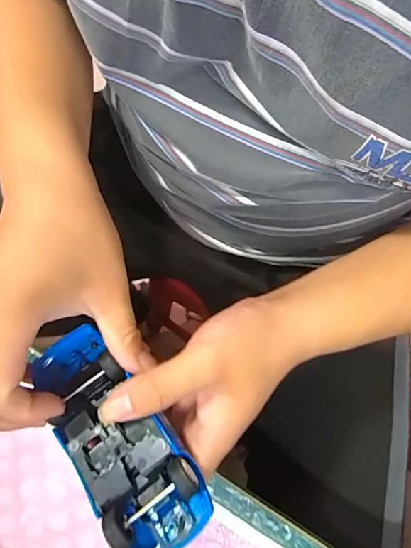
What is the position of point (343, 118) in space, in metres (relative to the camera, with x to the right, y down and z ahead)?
(0.076, -0.086, 0.217)

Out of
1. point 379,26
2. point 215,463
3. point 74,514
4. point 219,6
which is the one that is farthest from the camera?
point 74,514

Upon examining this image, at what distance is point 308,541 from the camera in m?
0.279

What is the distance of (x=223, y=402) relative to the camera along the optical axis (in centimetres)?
23.4

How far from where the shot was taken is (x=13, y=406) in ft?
0.656

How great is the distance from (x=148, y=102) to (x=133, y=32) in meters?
0.058

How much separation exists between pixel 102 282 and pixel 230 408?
0.332ft

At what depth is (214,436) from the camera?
236 mm

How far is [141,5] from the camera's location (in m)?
0.231

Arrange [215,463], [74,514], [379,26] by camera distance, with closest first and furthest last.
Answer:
1. [379,26]
2. [215,463]
3. [74,514]

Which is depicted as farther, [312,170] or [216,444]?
[312,170]

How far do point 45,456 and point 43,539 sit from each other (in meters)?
0.051

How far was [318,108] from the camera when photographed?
8.85 inches

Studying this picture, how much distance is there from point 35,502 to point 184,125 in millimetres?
286

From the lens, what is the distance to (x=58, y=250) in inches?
8.32

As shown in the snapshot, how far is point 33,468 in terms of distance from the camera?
29.3cm

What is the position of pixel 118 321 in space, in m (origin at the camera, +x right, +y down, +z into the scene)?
(-0.049, 0.027, 0.237)

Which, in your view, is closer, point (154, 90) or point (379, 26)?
point (379, 26)

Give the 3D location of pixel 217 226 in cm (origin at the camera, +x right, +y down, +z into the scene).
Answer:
(1.1, -4.5, 37.2)

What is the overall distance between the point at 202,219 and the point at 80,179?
0.512ft

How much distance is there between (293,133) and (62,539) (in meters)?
0.307

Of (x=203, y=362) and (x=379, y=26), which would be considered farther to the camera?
(x=203, y=362)

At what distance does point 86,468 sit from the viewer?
0.227m
